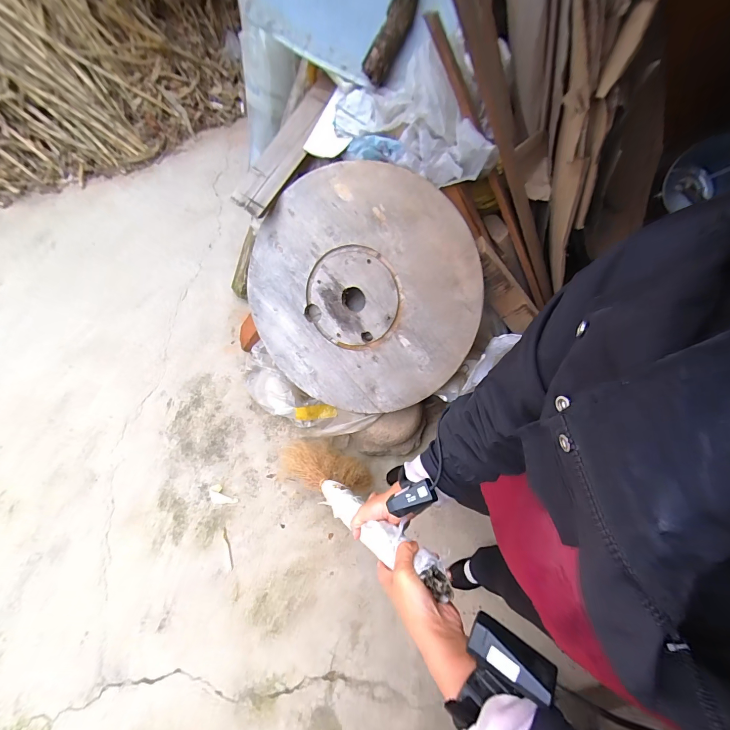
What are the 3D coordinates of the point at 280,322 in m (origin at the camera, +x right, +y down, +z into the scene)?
(-0.304, -0.152, 1.183)

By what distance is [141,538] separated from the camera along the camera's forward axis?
1160 mm

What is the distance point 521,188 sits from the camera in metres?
1.037

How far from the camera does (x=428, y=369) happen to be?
3.447ft

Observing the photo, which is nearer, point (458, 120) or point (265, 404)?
point (458, 120)

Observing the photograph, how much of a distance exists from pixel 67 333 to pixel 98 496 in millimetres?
969

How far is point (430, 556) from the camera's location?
1.236 feet

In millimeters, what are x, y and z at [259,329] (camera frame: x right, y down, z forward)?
(-395, -131, 1224)

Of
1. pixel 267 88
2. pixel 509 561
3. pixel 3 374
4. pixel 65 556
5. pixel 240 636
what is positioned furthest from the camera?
pixel 3 374

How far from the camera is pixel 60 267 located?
1816mm

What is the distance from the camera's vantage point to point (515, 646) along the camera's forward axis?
288 mm

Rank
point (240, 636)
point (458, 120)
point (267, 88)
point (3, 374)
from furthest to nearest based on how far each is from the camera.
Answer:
point (3, 374) > point (267, 88) > point (240, 636) > point (458, 120)

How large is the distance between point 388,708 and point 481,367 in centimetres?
108.0

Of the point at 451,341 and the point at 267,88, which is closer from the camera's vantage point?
the point at 451,341

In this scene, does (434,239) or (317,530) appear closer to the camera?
(434,239)

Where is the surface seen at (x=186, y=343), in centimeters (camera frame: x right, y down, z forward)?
(-82.0, -10.1, 150.5)

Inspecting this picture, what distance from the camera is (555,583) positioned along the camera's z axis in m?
0.518

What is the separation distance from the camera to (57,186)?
2003mm

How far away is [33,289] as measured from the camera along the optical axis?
1762 millimetres

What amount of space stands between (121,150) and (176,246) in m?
1.002

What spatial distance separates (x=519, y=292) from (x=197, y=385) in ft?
4.343

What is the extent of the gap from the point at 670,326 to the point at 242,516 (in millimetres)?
1353

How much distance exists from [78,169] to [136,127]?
1.464 ft
